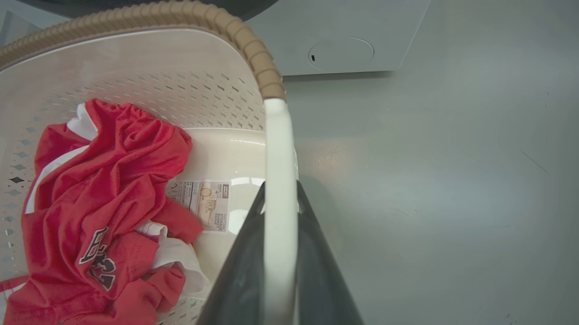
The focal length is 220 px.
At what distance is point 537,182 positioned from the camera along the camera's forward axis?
25.4 cm

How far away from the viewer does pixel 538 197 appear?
25.0 centimetres

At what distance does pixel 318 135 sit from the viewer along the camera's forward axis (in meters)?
0.310

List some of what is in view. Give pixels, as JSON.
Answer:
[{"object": "label sticker", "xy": [204, 205]}]
